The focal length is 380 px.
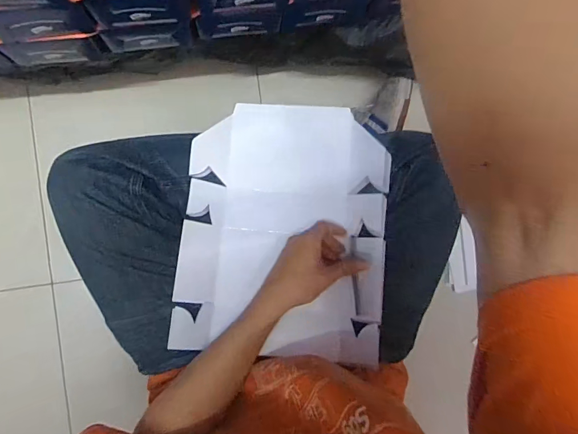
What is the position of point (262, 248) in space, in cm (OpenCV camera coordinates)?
(-3.8, 4.5, 54.2)

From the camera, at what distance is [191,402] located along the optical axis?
0.41 metres

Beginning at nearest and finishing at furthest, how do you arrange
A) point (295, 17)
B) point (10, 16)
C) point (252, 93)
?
point (10, 16) → point (295, 17) → point (252, 93)

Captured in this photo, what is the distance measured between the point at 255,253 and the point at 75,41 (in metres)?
0.36

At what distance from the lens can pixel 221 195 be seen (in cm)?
54.2

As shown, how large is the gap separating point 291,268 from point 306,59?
345 millimetres

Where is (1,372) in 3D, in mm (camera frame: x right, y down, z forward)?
(-699, 379, 899)

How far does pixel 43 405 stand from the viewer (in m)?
0.97

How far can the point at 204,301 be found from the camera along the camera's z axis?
1.660 feet

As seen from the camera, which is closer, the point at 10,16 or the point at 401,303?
the point at 10,16

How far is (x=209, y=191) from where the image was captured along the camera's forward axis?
53.6 cm

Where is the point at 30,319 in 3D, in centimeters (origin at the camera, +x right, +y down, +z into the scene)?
(-67.0, 26.5, 96.1)

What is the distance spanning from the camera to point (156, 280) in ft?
1.60

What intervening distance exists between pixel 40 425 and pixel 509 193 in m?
1.21

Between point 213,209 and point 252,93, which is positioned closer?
point 213,209

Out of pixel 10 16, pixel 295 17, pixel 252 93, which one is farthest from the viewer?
pixel 252 93

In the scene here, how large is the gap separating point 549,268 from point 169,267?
0.41m

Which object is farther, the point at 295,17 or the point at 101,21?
the point at 295,17

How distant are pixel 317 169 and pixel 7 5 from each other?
39.6 cm

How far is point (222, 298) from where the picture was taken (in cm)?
51.8

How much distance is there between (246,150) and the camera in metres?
0.55

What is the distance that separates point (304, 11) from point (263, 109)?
0.14 meters

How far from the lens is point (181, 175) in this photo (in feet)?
1.71
